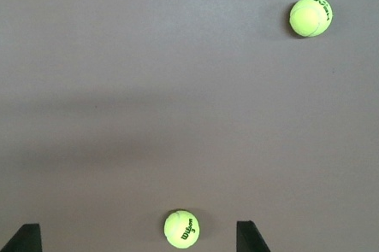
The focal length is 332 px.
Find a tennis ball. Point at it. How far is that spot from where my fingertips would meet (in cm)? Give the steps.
Where the fingertips would meet: pixel (139, 226), depth ≈ 16.4 cm
Tennis ball: pixel (181, 229), depth ≈ 62.1 cm
Forward = object depth − fingertip depth = 62.1 − 16.4 = 45.7 cm
Right of the fingertips ≈ 5.0 cm
Down from the fingertips ≈ 17.2 cm
Straight-line distance = √(forward² + right² + down²) = √(45.7² + 5.0² + 17.2²) = 49.1 cm
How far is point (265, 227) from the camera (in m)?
0.671
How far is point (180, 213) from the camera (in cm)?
64.1
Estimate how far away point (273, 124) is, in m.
0.632
